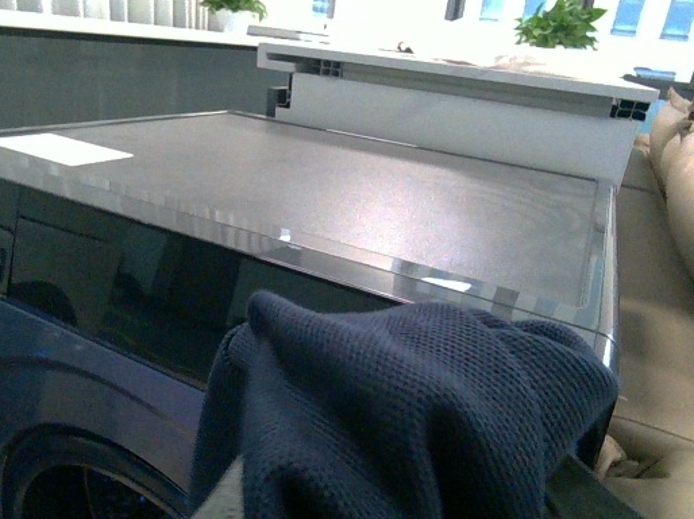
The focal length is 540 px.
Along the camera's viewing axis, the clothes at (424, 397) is 0.06m out.
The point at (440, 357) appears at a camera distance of 0.07m.
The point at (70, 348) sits 0.40m from the camera.
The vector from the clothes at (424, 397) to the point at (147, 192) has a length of 0.40m.
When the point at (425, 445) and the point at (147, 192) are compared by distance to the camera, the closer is the point at (425, 445).
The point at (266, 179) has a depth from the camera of 0.52m.
